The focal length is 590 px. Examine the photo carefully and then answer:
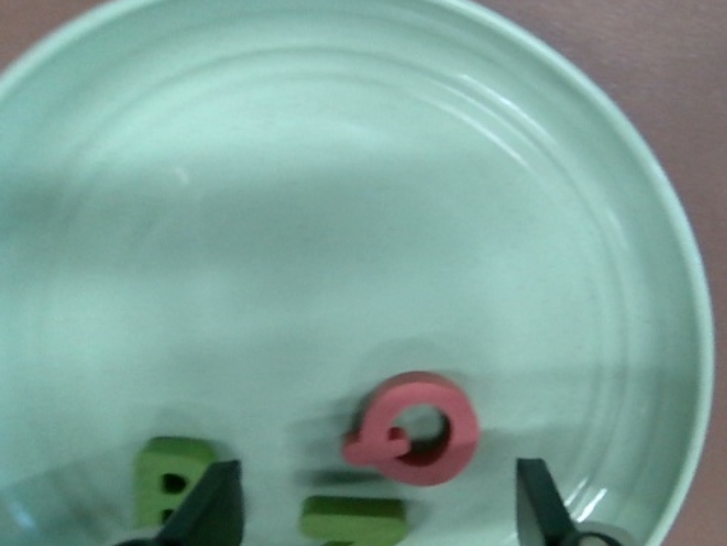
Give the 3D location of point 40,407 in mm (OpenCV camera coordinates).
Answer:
(-89, 37, 170)

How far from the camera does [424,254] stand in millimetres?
157

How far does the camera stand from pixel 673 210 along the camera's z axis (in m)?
0.128

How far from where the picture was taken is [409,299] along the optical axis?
160 mm

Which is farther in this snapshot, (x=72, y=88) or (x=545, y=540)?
(x=72, y=88)

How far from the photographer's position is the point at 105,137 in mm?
152

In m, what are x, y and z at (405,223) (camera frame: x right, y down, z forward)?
(0.011, -0.013, 0.155)

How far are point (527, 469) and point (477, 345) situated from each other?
1.41 inches

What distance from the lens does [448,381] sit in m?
0.162

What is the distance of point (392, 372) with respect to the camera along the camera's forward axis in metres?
0.165

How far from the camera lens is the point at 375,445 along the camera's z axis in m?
0.165

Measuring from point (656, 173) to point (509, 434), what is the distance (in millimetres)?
83

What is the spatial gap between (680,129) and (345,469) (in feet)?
0.436

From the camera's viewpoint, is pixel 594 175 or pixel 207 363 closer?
pixel 594 175

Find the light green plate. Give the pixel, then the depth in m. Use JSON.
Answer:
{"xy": [308, 190], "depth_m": 0.155}

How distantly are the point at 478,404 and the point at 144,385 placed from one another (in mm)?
94

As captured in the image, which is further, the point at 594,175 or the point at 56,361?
the point at 56,361

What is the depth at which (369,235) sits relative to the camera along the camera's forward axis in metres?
0.157
